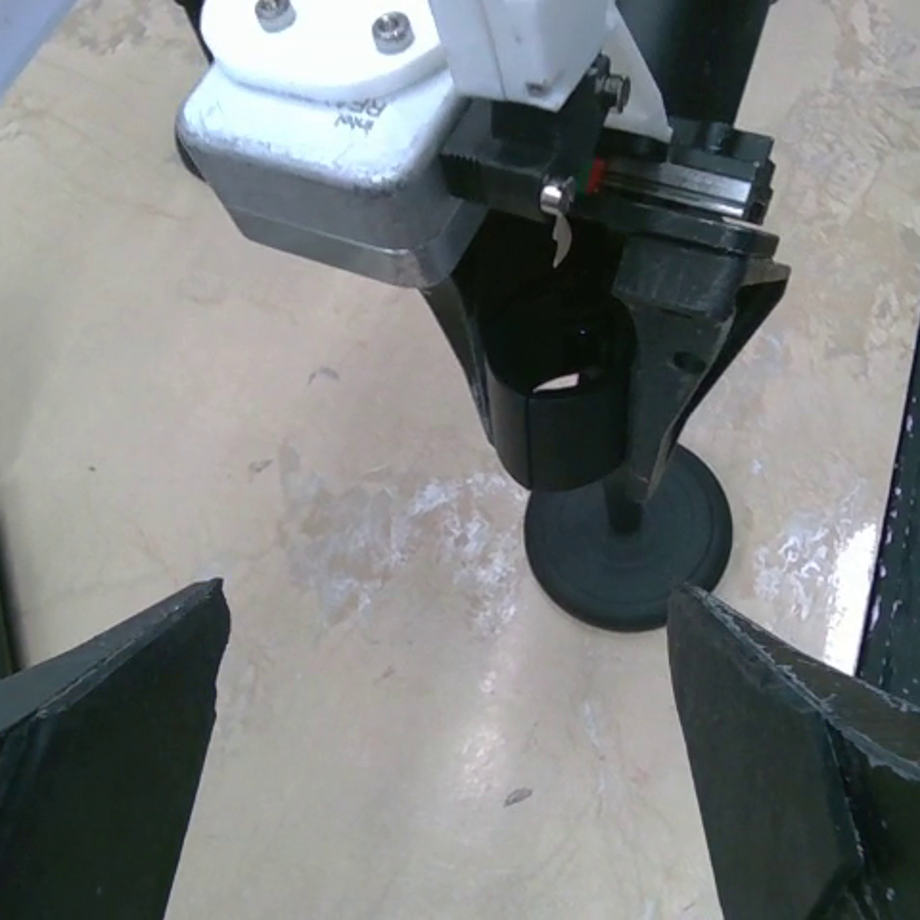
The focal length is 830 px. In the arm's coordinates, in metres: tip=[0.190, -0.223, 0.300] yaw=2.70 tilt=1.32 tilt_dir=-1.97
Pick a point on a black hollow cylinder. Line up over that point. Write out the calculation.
Black hollow cylinder: at (677, 43)
Spot straight below the gripper: (544, 781)
Error right in the picture ≈ 0.049 m
Error up in the picture ≈ 0.111 m
Picture right, in the arm's axes = (cos(yaw), sin(yaw)) = (cos(2.70), sin(2.70)) = (-0.904, 0.427)
Picture up, in the arm's axes = (-sin(yaw), cos(yaw)) = (-0.427, -0.904)
Move = error right * picture right + error up * picture up = 0.049 * (-0.904, 0.427) + 0.111 * (-0.427, -0.904) = (-0.092, -0.079) m
New position = tip + move = (0.190, -0.223) + (-0.092, -0.079) = (0.098, -0.302) m
Length of the move = sqrt((-0.092)^2 + (-0.079)^2) = 0.121 m
Lined up before the move (within 0.02 m)? 0.121 >= 0.02, so no
